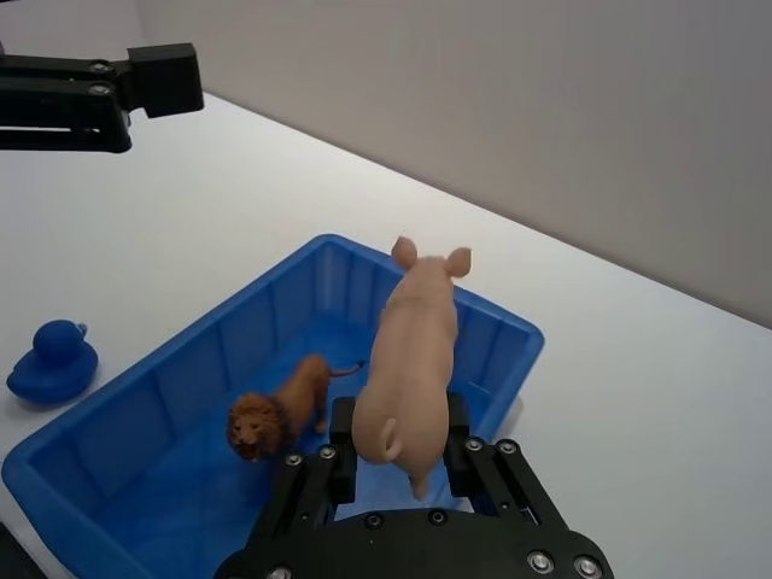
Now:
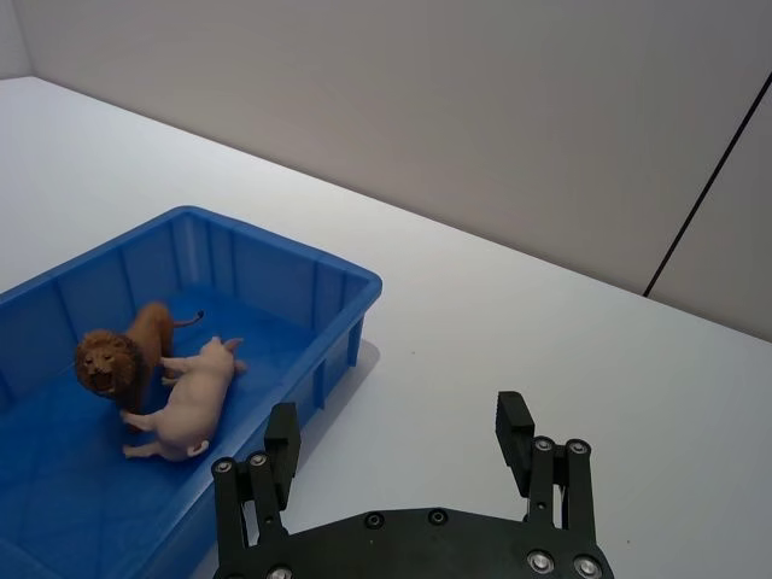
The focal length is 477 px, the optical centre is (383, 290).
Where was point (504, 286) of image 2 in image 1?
[645, 324]
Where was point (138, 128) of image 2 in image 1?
[250, 126]
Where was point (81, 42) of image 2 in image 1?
[198, 37]
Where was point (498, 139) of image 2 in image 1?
[649, 160]
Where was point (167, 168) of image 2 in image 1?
[283, 172]
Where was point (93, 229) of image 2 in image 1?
[221, 241]
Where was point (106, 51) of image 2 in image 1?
[222, 46]
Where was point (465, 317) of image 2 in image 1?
[607, 361]
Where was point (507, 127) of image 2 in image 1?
[662, 147]
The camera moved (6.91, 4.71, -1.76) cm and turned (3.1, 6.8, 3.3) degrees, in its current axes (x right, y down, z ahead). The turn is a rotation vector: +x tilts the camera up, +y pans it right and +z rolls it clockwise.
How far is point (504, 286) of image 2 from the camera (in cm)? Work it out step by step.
In image 1: (645, 324)
Lens distortion: small
With the camera's turn undone = (645, 324) rotated by (-3.1, -6.8, -3.3) degrees = (579, 335)
Parallax in x = 579 − 504 = 75 px
Pixels from centre = 579 − 383 = 196 px
Depth = (focal length × move right − pixels from centre × move ahead) ÷ parallax = (477 × 6.91 − 196 × (-1.76)) ÷ 75 = (3296.07 − (-344.96)) ÷ 75 = 3641.03 ÷ 75 = 48.5 cm
